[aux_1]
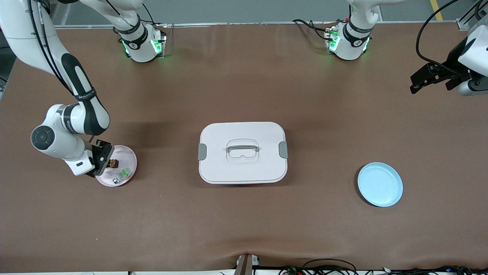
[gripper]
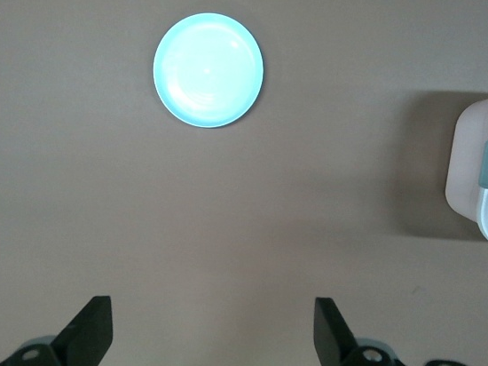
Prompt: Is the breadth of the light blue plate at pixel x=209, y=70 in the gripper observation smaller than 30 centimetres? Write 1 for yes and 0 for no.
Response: 1

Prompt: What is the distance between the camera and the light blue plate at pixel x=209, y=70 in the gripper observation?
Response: approx. 58.1 centimetres

